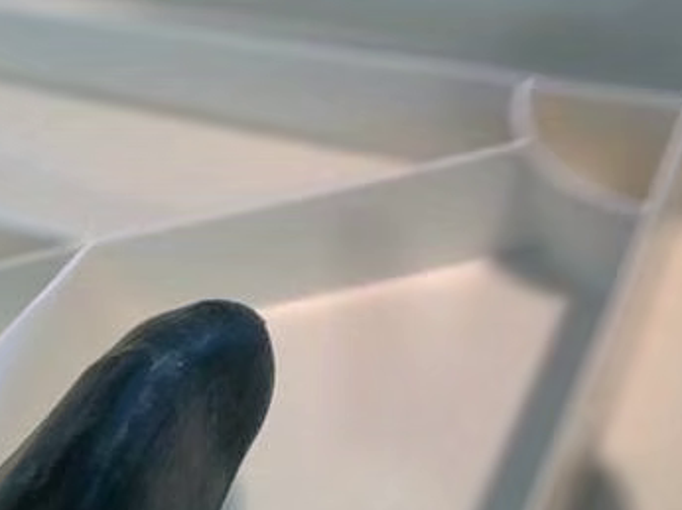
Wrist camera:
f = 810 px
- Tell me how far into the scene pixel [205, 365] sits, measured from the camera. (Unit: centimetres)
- 8.3 cm
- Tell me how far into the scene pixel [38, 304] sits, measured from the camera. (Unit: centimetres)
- 17.0 cm
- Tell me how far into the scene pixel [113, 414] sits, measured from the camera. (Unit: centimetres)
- 7.2 cm
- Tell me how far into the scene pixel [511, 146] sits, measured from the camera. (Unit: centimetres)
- 17.2 cm
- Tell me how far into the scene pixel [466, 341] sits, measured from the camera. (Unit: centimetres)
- 17.0 cm
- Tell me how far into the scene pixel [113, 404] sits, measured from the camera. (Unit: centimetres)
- 7.2 cm
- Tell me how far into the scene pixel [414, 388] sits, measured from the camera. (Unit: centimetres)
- 16.7 cm
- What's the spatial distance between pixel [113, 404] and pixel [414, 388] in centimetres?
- 10.2 cm
